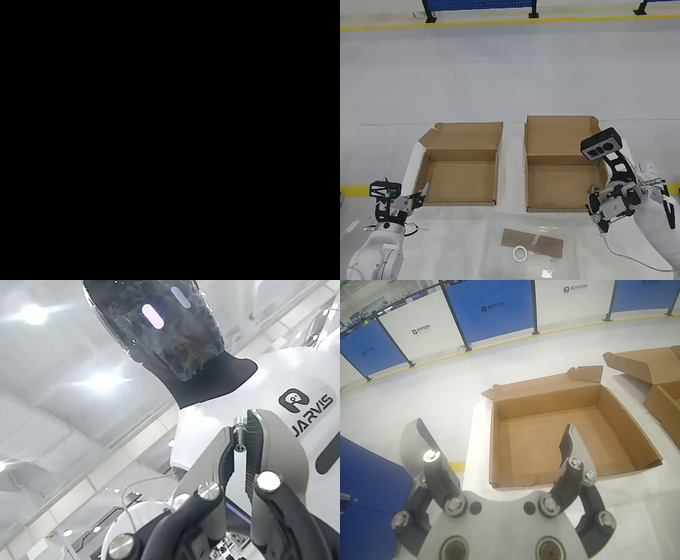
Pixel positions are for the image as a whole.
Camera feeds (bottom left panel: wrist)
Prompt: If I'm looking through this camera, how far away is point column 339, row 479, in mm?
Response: 236

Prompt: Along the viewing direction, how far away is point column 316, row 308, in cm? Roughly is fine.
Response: 411

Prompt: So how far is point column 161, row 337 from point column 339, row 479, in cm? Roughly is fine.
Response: 30

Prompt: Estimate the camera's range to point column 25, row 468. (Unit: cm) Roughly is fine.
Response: 459

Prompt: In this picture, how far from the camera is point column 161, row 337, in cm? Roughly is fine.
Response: 35

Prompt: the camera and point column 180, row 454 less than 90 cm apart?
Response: yep

